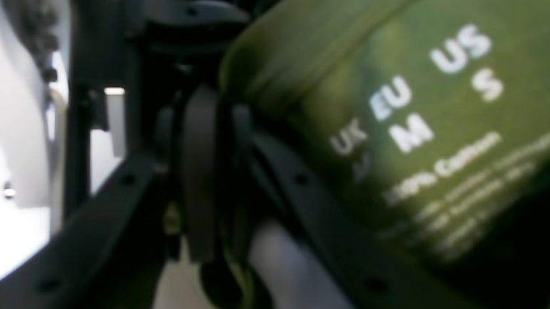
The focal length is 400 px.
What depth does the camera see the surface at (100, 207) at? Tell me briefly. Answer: 2.8 inches or so.
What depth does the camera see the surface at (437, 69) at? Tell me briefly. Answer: 4.0 inches or so.
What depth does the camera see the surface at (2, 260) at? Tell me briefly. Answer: 8.0 inches or so.
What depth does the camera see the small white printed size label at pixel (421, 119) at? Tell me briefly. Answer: 4.0 inches or so.
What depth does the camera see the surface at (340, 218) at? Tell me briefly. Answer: 3.0 inches or so.
